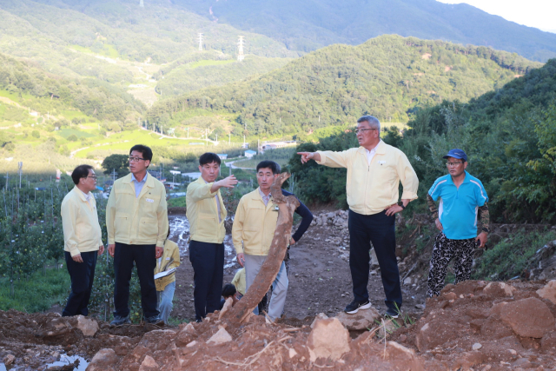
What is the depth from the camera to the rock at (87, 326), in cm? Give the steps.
Edge pixels: (76, 326), (98, 326)
Real size across the line of sight: about 19.4 cm
Size in pixels = 98 - 76 = 22 px
Focal length: about 410 px
Distance from the camera = focal length * real size / size in pixels = 410 * 19.4 / 22 = 361.5 cm
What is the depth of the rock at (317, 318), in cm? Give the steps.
Edge pixels: (310, 326), (327, 316)
Real size across the line of sight: about 10.9 cm
Size in pixels = sqrt((327 - 310)^2 + (326 - 316)^2) = 20 px
Distance from the camera = focal length * real size / size in pixels = 410 * 10.9 / 20 = 223.4 cm
